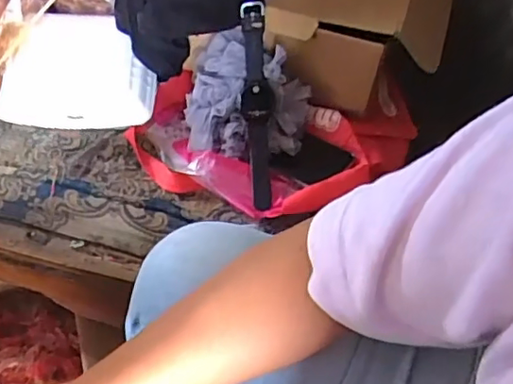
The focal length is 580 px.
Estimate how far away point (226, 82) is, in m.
0.66
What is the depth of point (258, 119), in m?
0.66
